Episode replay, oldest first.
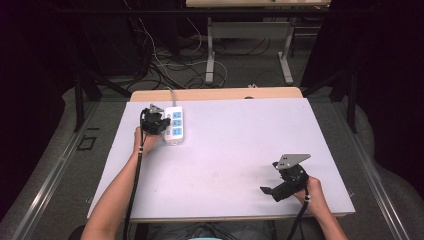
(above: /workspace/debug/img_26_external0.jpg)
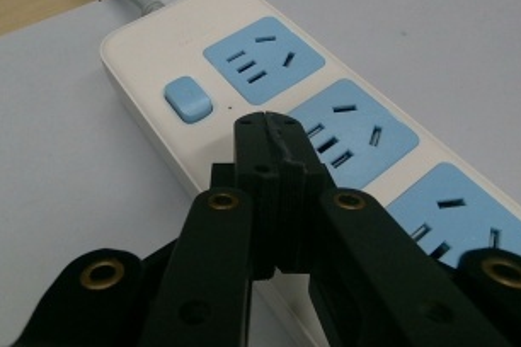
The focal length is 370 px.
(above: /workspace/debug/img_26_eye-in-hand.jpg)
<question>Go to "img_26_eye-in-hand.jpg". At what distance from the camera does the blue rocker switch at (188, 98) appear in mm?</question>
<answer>Estimated at 126 millimetres.</answer>
